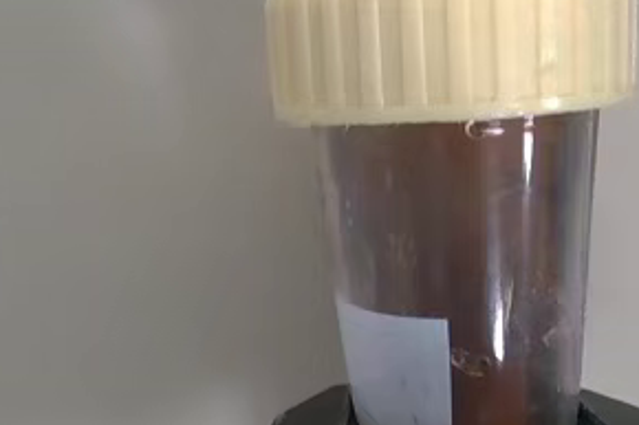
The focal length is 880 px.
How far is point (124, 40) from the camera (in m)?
0.103
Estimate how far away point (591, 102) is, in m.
0.074
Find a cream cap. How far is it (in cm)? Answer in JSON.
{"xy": [477, 36], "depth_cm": 7.0}
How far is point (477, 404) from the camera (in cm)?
8.0
